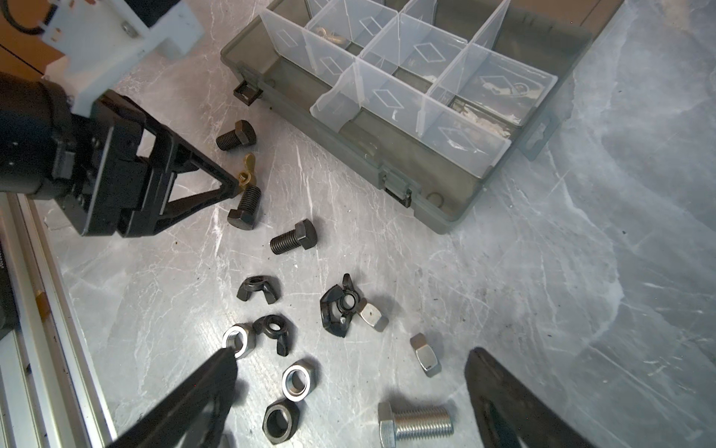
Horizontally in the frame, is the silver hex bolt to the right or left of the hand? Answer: Right
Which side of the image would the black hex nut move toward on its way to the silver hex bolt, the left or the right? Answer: Right
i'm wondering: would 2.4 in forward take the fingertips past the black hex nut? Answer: Yep
